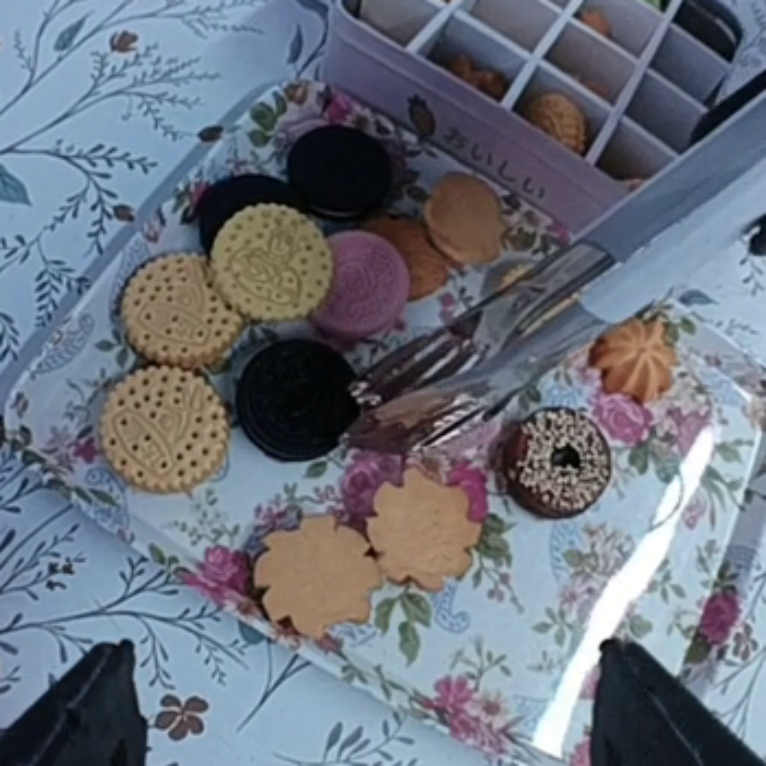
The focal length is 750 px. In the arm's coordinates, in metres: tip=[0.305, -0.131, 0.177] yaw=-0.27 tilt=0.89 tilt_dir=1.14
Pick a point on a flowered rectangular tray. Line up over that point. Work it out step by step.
Flowered rectangular tray: at (486, 657)
Spot straight below the gripper: (273, 648)
Offset right in the image ≈ 0.080 m
Offset up in the image ≈ -0.005 m
Image right, in the arm's axes = (cos(yaw), sin(yaw)) = (cos(-0.27), sin(-0.27)) = (0.964, -0.267)
Image up, in the arm's axes = (-sin(yaw), cos(yaw)) = (0.267, 0.964)
Move = offset right * image right + offset up * image up = 0.080 * (0.964, -0.267) + (-0.005) * (0.267, 0.964) = (0.076, -0.026) m
Target = tip + move = (0.305, -0.131) + (0.076, -0.026) = (0.381, -0.157) m
Length of the move = sqrt(0.076^2 + (-0.026)^2) = 0.080 m
Lined up to begin with (within 0.02 m)? 0.080 >= 0.02, so no
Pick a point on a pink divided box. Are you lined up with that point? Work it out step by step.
Pink divided box: at (642, 82)
Spot straight below the gripper: (273, 648)
Offset right in the image ≈ 0.163 m
Offset up in the image ≈ 0.252 m
Image right, in the arm's axes = (cos(yaw), sin(yaw)) = (cos(-0.27), sin(-0.27)) = (0.964, -0.267)
Image up, in the arm's axes = (-sin(yaw), cos(yaw)) = (0.267, 0.964)
Move = offset right * image right + offset up * image up = 0.163 * (0.964, -0.267) + 0.252 * (0.267, 0.964) = (0.224, 0.199) m
Target = tip + move = (0.305, -0.131) + (0.224, 0.199) = (0.529, 0.068) m
Length of the move = sqrt(0.224^2 + 0.199^2) = 0.300 m
Lined up (within 0.02 m)? 0.300 >= 0.02, so no
